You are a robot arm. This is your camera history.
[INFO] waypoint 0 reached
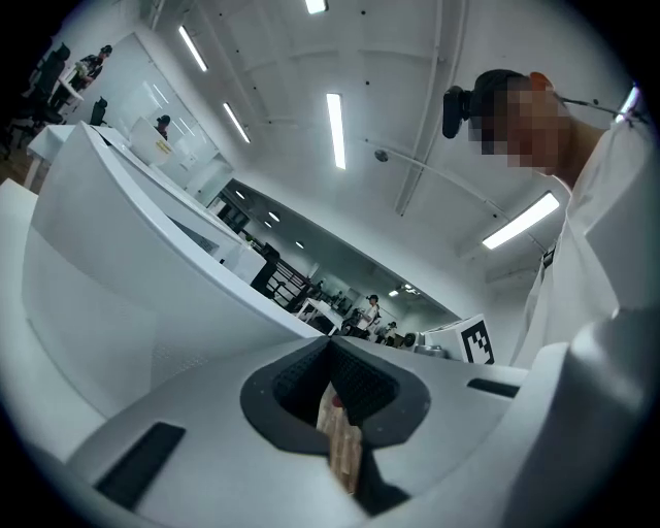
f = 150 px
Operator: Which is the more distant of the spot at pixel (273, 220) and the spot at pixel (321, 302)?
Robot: The spot at pixel (273, 220)
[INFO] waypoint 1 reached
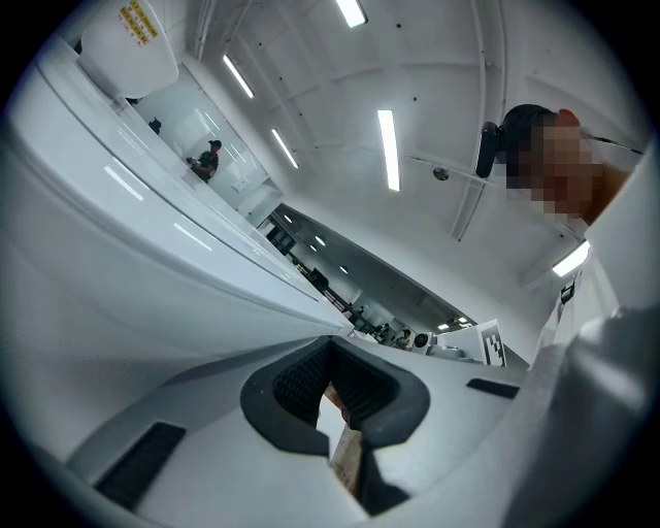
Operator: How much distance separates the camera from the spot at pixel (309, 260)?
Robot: 5.34m
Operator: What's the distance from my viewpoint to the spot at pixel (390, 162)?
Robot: 1.84m
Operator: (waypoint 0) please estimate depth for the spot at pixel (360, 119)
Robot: 2.11m
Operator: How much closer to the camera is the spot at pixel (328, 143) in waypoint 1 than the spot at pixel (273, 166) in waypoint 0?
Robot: 0.67m
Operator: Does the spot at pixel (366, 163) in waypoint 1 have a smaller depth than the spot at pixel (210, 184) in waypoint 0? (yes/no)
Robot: Yes
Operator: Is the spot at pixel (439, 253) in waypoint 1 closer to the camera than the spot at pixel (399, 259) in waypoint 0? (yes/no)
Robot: Yes
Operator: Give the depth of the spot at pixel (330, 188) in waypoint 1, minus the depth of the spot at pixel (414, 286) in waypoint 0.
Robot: 1.45m
